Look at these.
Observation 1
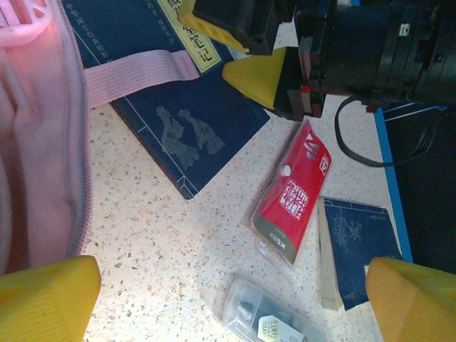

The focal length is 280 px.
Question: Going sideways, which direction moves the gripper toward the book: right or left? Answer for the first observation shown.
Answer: right

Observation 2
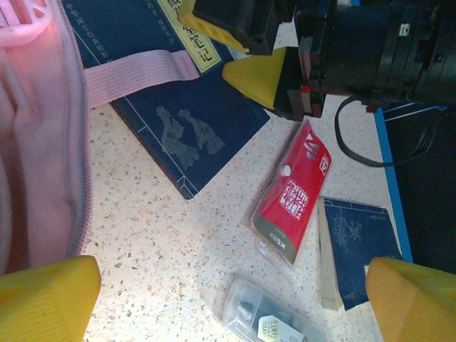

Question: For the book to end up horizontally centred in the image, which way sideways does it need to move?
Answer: left

